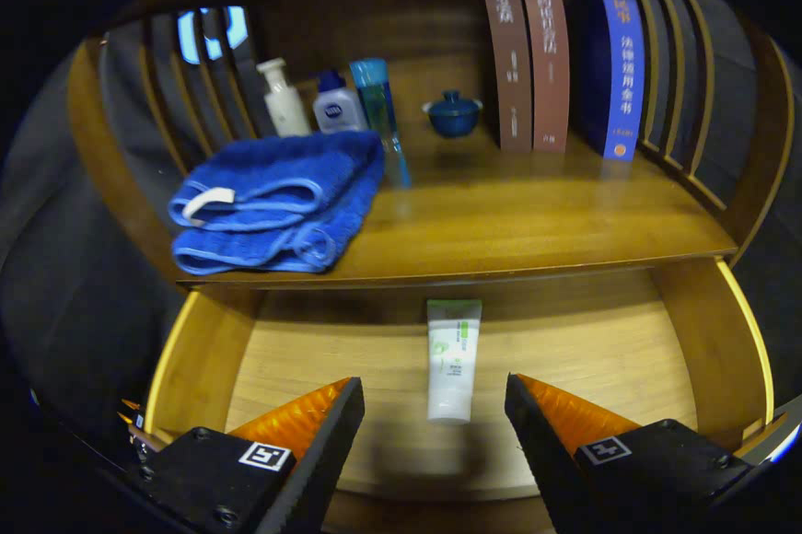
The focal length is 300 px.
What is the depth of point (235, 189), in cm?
21.3
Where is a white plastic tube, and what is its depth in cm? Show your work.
Position in the image: (452, 314)
Edge pixels: (429, 361), (475, 361)
Apparent size = 475 - 429 = 46 px
Actual size ≈ 4.1 cm
Depth = focal length × actual size / apparent size = 300 × 4.1 / 46 = 26.7 cm
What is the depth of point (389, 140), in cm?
34.3
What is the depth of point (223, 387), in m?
0.23
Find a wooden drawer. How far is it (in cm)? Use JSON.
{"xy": [641, 339], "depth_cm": 24.6}
